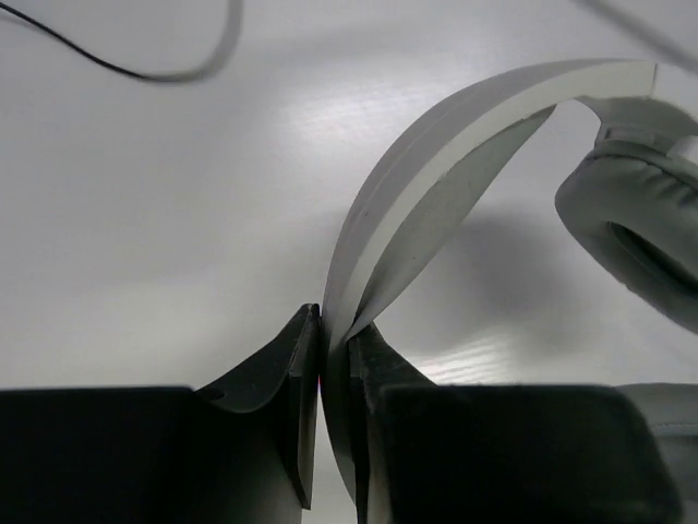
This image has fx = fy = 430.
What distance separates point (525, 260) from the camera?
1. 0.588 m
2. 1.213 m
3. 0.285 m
3
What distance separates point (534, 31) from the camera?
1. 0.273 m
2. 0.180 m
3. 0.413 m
1
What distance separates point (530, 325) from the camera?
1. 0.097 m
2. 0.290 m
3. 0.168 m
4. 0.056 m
2
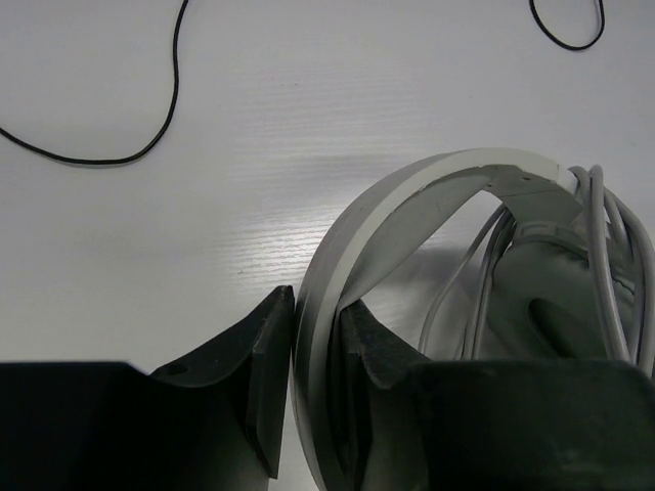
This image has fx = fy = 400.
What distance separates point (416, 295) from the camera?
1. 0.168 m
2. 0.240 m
2
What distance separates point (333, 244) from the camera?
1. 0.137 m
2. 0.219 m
1
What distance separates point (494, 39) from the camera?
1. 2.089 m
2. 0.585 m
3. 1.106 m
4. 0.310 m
4
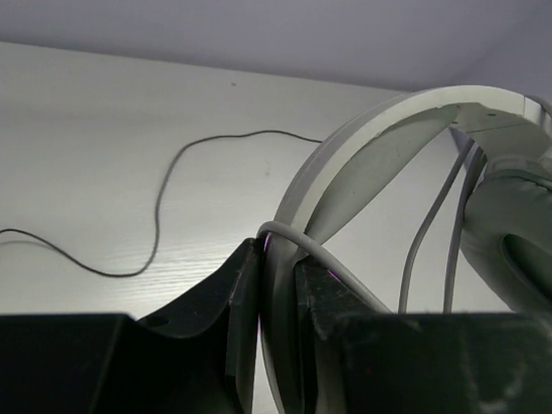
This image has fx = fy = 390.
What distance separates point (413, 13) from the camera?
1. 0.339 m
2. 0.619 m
2
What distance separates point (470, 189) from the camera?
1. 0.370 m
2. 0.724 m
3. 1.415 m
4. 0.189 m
4
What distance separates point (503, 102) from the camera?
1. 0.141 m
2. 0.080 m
1
